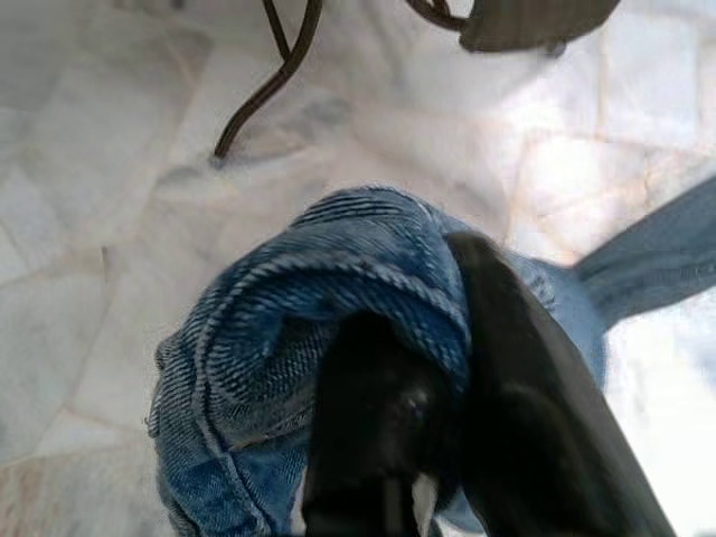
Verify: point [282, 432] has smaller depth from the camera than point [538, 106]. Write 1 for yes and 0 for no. 1
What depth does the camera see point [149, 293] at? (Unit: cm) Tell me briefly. Maybe 76.3 centimeters.
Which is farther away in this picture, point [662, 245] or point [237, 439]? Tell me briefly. Point [662, 245] is the farther one.
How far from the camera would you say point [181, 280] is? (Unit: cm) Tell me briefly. 76.0 centimeters from the camera.
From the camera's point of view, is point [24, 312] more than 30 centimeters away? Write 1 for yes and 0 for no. 1
